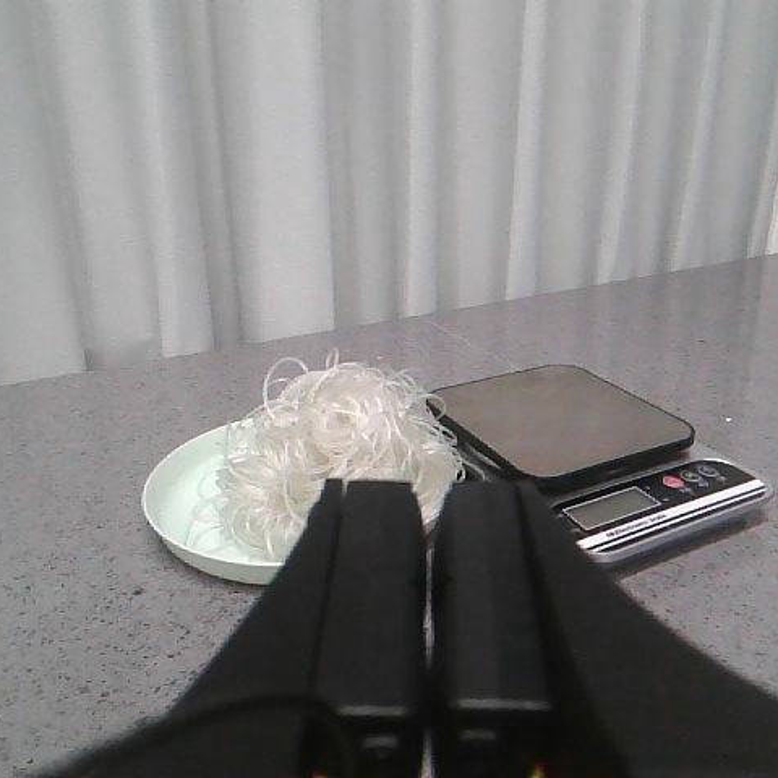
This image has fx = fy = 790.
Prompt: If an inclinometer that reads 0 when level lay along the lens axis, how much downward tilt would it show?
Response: roughly 23°

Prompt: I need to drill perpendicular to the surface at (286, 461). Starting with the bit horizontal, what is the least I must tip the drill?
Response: roughly 45°

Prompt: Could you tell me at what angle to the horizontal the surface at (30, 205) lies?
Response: roughly 87°

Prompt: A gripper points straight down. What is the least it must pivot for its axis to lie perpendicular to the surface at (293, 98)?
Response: roughly 89°

